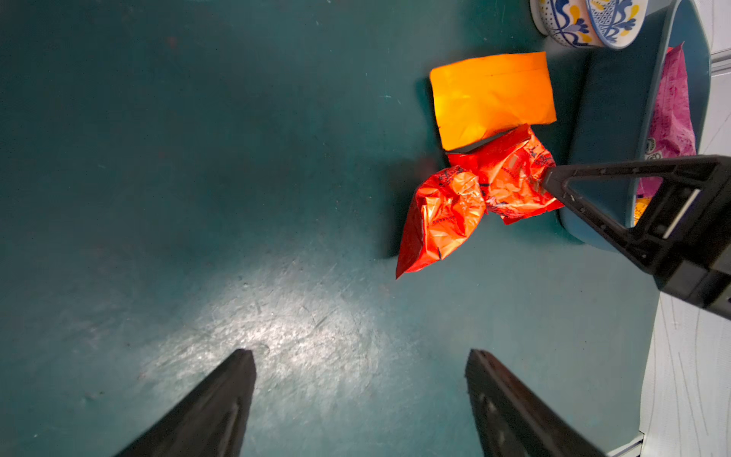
**Please say distance from gripper finger tip until the blue storage box at pixel (608, 119). In m, please. Digits only.**
0.320

**How far does the arm still need to advance before the fingertips are even with the red tea bag at pixel (511, 177), in m? Digits only.**
0.113

**Tell me if the tool tip is pointed at the red tea bag at pixel (511, 177) with no more than 0.05 m of miss. (yes/no)**
No.

